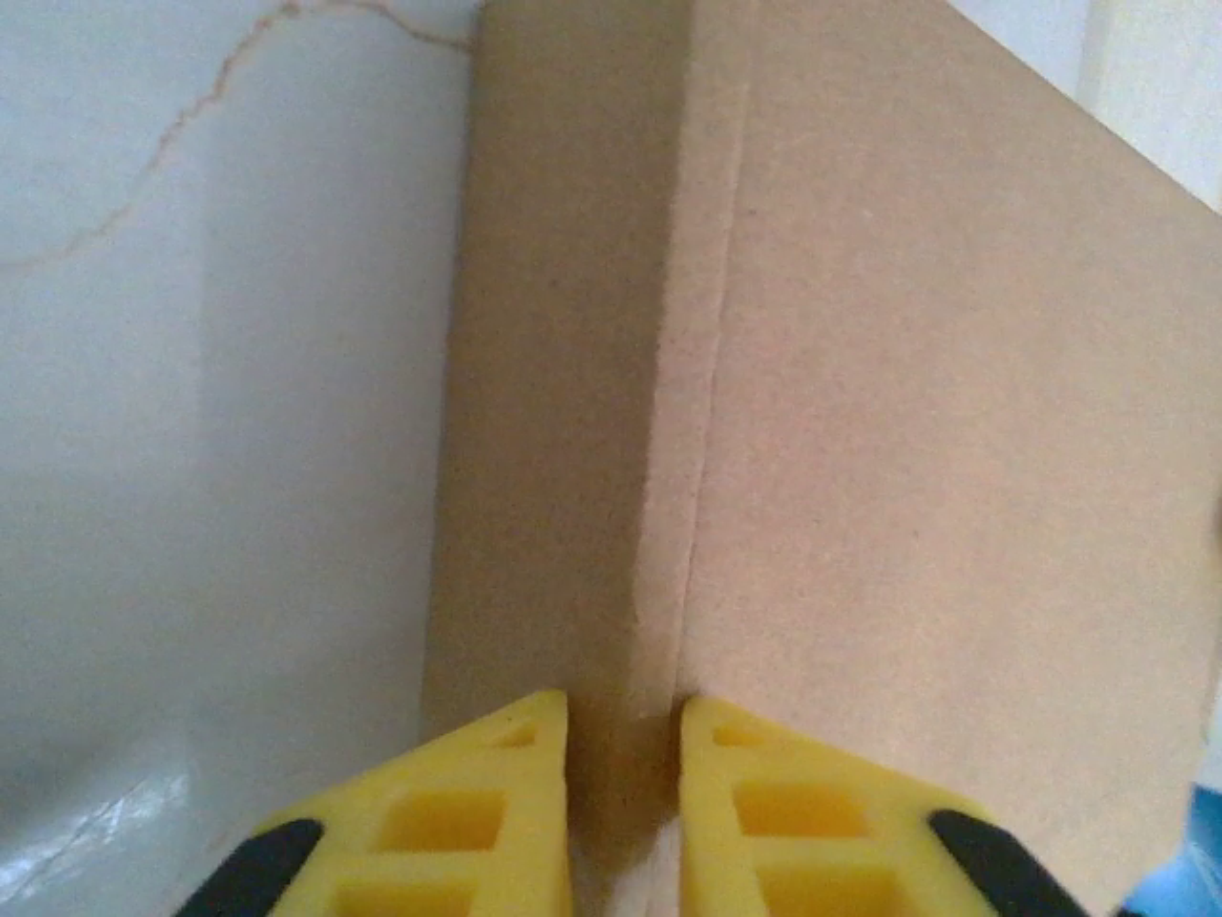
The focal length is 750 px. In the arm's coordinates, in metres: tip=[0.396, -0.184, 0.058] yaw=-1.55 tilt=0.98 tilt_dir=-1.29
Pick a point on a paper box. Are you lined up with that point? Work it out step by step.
Paper box: at (898, 478)
Spot straight below the gripper: (468, 674)
Offset right in the picture ≈ 0.052 m
Offset up in the picture ≈ 0.023 m
Picture right, in the arm's axes = (cos(yaw), sin(yaw)) = (cos(-1.55), sin(-1.55)) = (0.021, -1.000)
Picture up, in the arm's axes = (-sin(yaw), cos(yaw)) = (1.000, 0.021)
Move = offset right × picture right + offset up × picture up = 0.052 × (0.021, -1.000) + 0.023 × (1.000, 0.021) = (0.024, -0.052) m
Goal = tip + move = (0.396, -0.184) + (0.024, -0.052) = (0.420, -0.236) m
Distance to move = √(0.024² + (-0.052)²) = 0.057 m
Lined up (within 0.02 m)? 0.057 ≥ 0.02, so no
